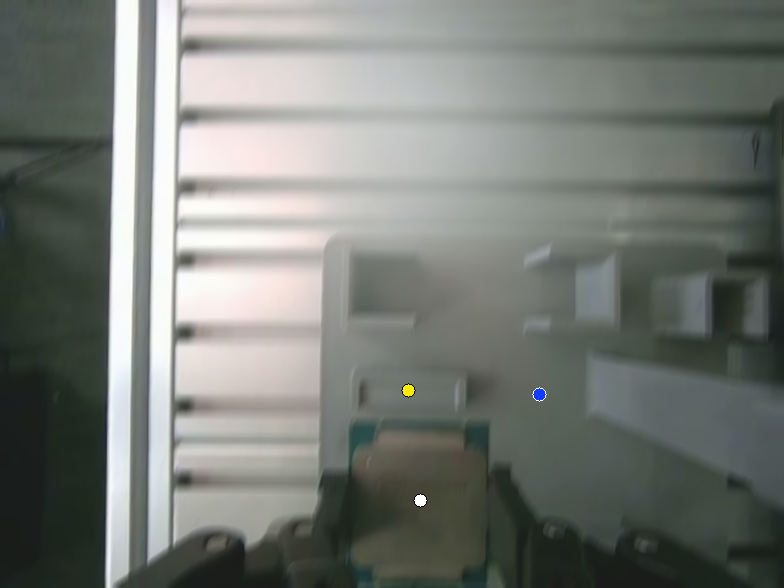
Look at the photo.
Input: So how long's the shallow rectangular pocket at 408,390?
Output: 5.8 centimeters
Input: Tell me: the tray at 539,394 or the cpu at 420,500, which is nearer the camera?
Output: the cpu
